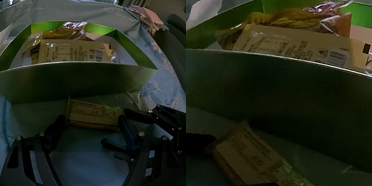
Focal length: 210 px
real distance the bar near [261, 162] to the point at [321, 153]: 4cm
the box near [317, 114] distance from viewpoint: 12cm
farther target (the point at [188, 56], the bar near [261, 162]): the point at [188, 56]
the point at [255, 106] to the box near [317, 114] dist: 5cm
